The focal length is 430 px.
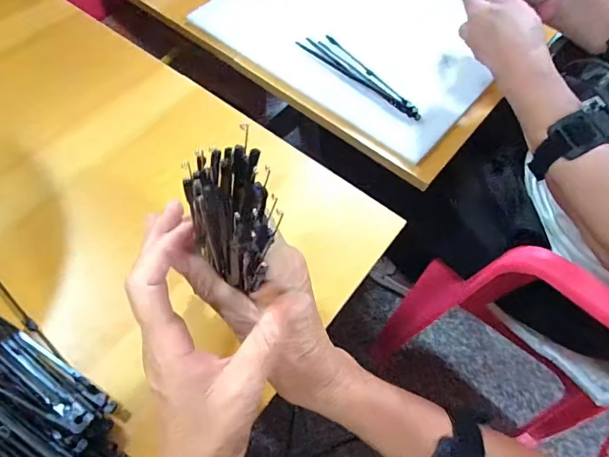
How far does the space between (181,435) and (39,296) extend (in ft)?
0.664

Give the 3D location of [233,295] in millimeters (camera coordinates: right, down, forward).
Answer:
(-43, 40, 257)

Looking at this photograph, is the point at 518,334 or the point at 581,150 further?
the point at 518,334

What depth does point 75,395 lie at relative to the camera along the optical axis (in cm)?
29.3

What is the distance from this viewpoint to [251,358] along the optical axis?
0.228m

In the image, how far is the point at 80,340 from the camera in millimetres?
330

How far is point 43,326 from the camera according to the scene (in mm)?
329

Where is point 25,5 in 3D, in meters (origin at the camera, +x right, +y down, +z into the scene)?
(-0.338, -0.269, 0.506)

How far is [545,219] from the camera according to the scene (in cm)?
50.9

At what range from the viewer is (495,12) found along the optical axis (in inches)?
17.02

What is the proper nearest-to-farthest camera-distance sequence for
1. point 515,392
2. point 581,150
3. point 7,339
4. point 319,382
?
1. point 319,382
2. point 7,339
3. point 581,150
4. point 515,392

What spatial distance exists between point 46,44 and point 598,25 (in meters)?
0.653

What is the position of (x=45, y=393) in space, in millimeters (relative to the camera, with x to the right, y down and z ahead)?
(-180, 114, 289)

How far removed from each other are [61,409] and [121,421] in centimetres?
4.3

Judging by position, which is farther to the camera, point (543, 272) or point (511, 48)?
point (543, 272)

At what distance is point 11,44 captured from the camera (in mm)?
477

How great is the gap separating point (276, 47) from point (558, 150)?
0.358 metres

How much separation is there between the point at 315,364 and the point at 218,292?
7.3cm

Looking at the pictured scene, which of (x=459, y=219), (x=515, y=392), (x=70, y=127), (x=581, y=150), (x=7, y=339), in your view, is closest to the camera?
(x=7, y=339)

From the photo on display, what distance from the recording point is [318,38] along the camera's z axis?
57.4cm

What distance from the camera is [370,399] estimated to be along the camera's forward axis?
0.268 metres

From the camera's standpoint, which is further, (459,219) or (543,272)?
(459,219)

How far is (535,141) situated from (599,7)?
245 mm
